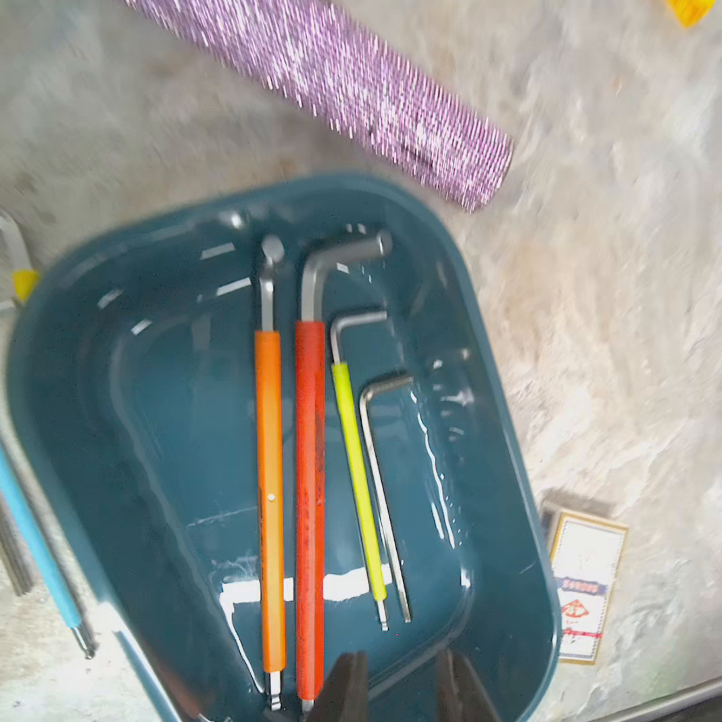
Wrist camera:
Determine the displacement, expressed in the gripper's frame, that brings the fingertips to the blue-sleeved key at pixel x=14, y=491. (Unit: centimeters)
16.3 centimeters to the left, 2.7 centimeters down, 8.8 centimeters forward.

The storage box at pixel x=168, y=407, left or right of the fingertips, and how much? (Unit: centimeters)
11.0 centimeters to the left.

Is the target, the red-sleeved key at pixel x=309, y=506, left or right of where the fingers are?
Left.

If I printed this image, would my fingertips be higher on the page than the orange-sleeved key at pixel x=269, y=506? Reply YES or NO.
NO.

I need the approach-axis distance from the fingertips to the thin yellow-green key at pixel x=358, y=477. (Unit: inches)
~5.2 inches.

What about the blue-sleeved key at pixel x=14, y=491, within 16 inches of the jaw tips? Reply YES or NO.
YES.

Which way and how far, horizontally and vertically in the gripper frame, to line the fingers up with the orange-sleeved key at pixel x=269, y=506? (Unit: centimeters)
6.9 centimeters to the left, 5.3 centimeters down.

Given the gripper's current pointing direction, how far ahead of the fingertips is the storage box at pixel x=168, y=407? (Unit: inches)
~4.7 inches.

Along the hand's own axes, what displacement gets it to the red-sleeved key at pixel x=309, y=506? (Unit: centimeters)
5.1 centimeters to the left, 5.6 centimeters down, 11.6 centimeters forward.

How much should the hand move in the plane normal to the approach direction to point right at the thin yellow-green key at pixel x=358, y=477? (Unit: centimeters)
2.8 centimeters to the left, 5.3 centimeters down.

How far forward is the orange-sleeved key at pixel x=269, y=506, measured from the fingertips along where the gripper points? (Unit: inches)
~4.4 inches.

